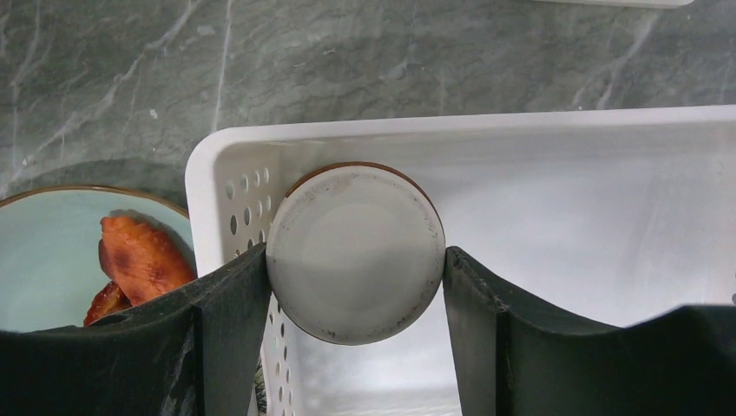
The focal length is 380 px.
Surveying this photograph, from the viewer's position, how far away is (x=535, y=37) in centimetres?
21.0

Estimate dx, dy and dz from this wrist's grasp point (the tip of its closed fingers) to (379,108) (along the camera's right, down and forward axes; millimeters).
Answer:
(8, -74, 65)

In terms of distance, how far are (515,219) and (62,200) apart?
25.3cm

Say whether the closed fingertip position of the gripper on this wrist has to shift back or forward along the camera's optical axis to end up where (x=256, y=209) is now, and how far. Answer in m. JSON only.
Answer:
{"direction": "forward", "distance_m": 0.024}

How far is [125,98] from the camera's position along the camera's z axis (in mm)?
207

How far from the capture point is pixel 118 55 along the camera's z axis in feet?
0.665

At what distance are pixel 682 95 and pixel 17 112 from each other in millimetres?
380

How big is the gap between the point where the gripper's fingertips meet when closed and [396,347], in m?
0.119

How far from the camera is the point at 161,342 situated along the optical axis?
68 millimetres

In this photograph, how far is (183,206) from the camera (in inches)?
8.67

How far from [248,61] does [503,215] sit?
17.1 cm

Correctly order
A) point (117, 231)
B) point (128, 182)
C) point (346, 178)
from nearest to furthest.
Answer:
point (346, 178) < point (117, 231) < point (128, 182)

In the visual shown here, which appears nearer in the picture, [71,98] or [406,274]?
[406,274]

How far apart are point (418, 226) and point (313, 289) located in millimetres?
44

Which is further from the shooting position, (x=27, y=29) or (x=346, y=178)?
(x=27, y=29)

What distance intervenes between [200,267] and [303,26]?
0.459ft

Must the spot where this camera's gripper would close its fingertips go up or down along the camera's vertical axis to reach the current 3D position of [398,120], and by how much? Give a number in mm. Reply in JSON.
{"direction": "up", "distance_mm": 49}

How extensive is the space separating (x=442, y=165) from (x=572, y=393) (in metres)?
0.173

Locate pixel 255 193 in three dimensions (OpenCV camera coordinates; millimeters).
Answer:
(-54, -6, 171)

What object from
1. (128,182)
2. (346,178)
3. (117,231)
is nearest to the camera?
(346,178)

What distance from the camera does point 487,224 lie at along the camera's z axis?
227 millimetres

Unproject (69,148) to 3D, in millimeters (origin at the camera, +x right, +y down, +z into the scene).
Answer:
(-173, -33, 211)

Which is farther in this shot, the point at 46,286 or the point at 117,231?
the point at 46,286

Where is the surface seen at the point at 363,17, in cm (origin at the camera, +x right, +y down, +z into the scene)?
(-0.6, -10.3, 20.4)

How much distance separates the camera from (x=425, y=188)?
0.221 metres

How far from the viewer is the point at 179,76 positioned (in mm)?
206

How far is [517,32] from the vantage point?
0.209 meters
